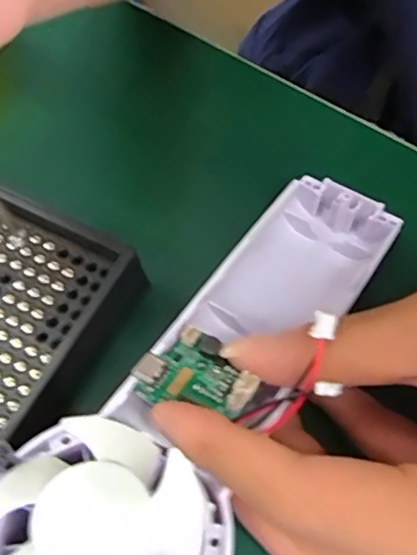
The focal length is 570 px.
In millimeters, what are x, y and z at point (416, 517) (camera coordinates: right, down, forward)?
(40, 47, 107)

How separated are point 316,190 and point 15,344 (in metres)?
0.120

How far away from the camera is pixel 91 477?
131 millimetres

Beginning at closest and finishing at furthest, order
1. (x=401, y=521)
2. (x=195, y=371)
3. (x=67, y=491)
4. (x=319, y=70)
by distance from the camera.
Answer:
1. (x=401, y=521)
2. (x=67, y=491)
3. (x=195, y=371)
4. (x=319, y=70)

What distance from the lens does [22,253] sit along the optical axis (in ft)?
0.669

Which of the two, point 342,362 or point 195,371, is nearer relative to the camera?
point 342,362

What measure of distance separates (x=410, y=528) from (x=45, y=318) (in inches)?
5.17

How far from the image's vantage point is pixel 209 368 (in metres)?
0.169

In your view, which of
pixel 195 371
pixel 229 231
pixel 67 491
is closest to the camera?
pixel 67 491

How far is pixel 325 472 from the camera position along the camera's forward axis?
0.122m

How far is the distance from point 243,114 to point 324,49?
143 millimetres

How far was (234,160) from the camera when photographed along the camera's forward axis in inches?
9.88

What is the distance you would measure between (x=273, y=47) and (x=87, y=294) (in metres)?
0.272

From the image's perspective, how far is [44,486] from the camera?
0.428ft

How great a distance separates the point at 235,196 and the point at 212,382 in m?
0.103

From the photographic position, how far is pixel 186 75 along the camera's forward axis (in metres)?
0.250

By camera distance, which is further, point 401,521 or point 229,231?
point 229,231

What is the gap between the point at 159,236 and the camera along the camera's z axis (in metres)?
0.232

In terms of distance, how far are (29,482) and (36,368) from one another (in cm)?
5.7

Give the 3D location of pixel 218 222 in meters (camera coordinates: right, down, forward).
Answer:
(0.004, -0.022, 0.240)

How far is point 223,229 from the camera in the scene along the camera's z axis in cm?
23.9

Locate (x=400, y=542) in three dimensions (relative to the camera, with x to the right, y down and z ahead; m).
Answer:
(0.037, 0.051, 0.106)
